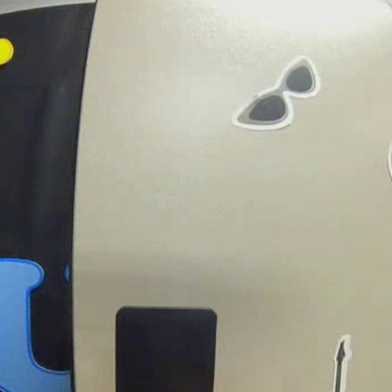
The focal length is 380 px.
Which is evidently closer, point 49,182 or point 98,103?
point 98,103

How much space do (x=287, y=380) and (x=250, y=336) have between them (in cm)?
2.7

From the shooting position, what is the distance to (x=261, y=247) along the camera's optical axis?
0.146m

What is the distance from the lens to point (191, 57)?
6.59 inches

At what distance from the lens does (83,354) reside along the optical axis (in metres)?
0.125

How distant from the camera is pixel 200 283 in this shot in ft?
0.455

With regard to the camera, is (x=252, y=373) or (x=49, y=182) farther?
(x=49, y=182)

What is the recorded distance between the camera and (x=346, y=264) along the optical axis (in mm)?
146

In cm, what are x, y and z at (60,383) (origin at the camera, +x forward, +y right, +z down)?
(46.1, -20.0, 30.7)

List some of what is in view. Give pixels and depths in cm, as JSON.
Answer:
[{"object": "pale cabinet door", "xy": [313, 244], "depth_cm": 14.8}]

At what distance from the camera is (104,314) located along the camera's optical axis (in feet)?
0.429

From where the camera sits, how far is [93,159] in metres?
0.149

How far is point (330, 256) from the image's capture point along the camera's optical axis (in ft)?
0.481

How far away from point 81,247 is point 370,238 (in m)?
0.120

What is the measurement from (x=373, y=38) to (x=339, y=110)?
7.2 centimetres

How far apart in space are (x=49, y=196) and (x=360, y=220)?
0.498 metres

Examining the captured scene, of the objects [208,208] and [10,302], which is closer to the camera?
[208,208]

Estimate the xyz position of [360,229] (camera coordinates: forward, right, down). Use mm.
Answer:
(151, 70, 13)
